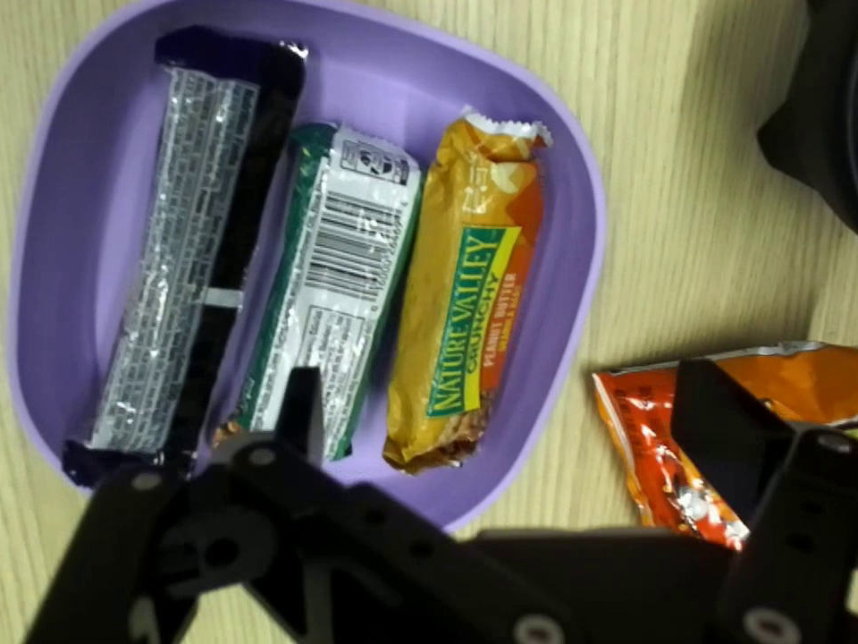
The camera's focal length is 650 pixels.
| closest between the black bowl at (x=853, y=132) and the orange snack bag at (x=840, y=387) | the black bowl |
